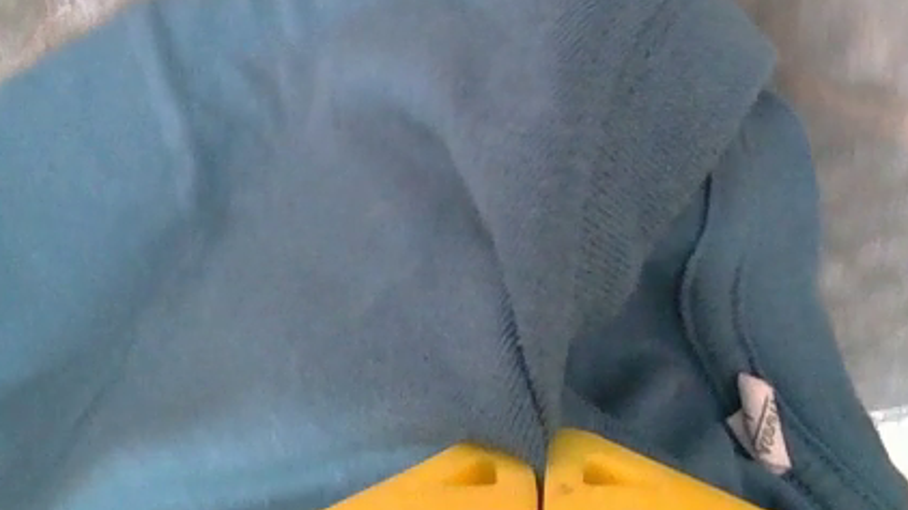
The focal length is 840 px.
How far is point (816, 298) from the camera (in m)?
0.161
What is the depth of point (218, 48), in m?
0.186
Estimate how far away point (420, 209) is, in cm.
15.5
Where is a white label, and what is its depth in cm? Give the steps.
Location: (767, 418)
Opposite edges: (743, 372), (764, 467)
Span in the image = sqrt((764 - 743)^2 + (467 - 372)^2) = 97 px
True span: about 1.9 cm
Depth = focal length * true span / span in the image = 840 * 1.9 / 97 = 16.5 cm
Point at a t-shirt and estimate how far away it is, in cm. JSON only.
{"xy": [388, 231], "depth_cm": 15.9}
